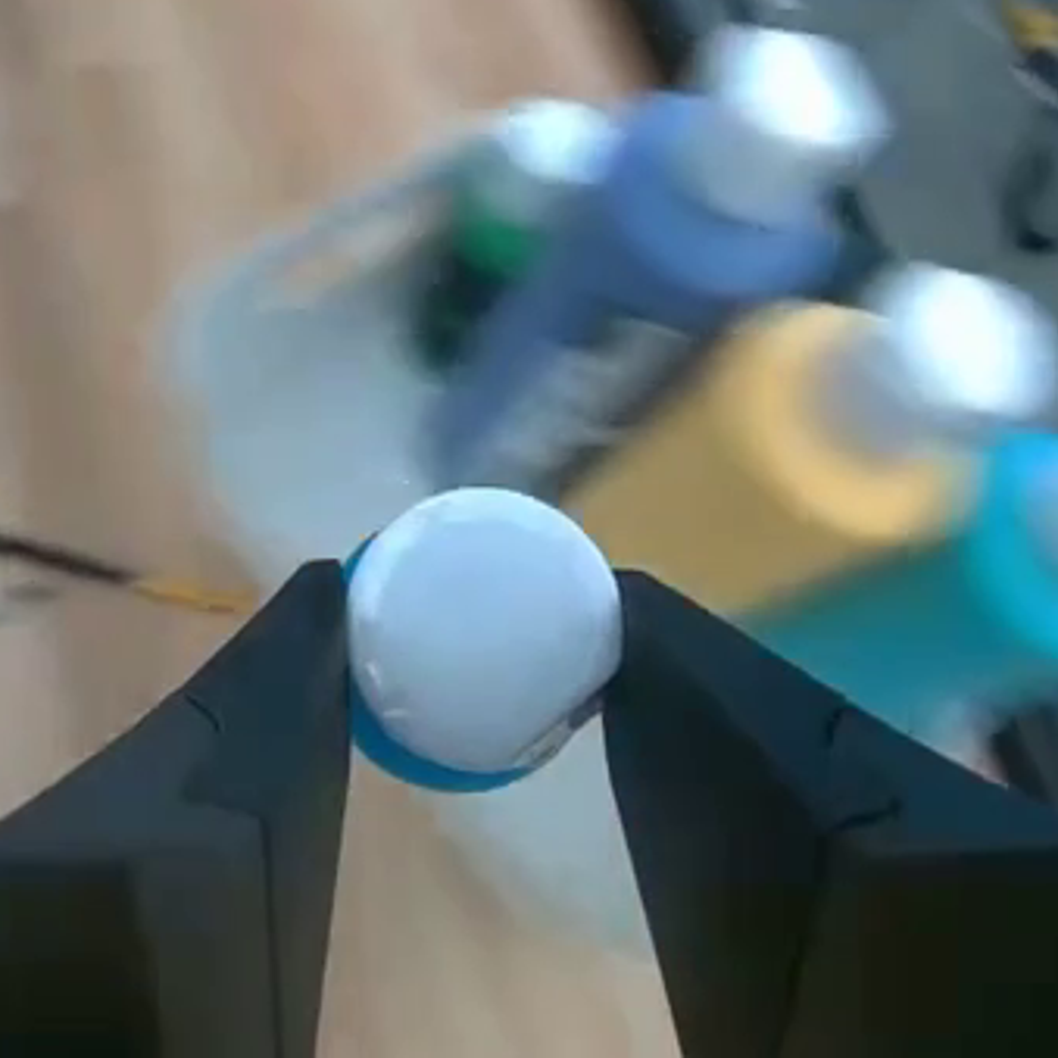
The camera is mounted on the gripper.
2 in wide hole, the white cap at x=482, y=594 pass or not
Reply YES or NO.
YES
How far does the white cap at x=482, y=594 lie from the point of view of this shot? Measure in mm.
96 mm
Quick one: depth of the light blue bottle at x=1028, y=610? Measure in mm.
171 mm
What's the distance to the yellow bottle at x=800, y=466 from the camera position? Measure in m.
0.173 m
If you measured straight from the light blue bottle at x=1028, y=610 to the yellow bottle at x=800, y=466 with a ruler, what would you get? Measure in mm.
45 mm
